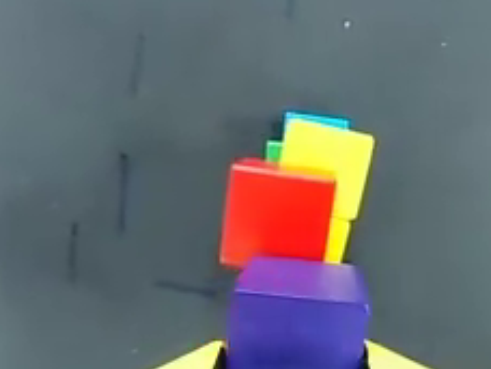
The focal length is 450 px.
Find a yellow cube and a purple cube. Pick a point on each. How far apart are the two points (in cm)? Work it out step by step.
Yellow cube: at (315, 145), depth ≈ 15.7 cm
Purple cube: at (300, 311), depth ≈ 9.7 cm
Gap in the image plane ≈ 4.1 cm
Depth gap = 15.7 - 9.7 = 6.0 cm
Distance = √(gap in the image plane² + depth gap²) = √(4.1² + 6.0²) = 7.3 cm
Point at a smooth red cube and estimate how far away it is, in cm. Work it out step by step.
Location: (276, 214)
Edge pixels: (224, 211), (331, 222)
Apparent size = √((331 - 224)² + (222 - 211)²) = 108 px
Actual size ≈ 3.0 cm
Distance from the camera = focal length · actual size / apparent size = 450 · 3.0 / 108 = 12.5 cm
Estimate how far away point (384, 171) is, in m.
0.242
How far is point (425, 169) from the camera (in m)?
0.240
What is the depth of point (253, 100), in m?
0.243
